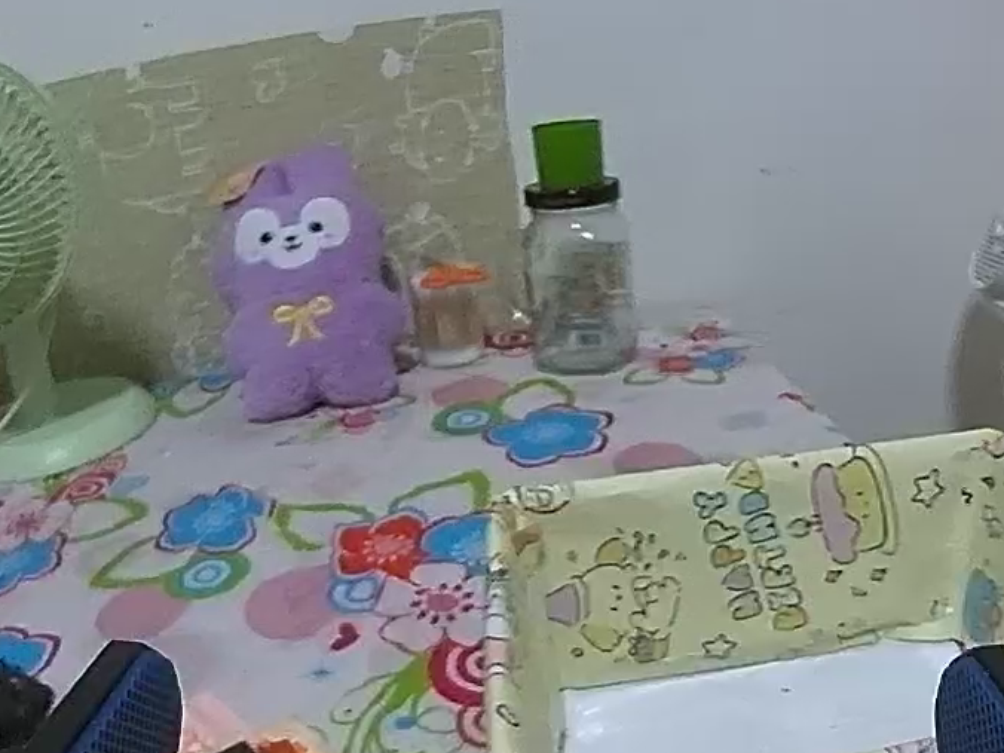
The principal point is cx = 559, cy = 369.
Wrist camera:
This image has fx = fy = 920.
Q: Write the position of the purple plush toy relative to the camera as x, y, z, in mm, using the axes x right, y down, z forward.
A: -175, -52, 662
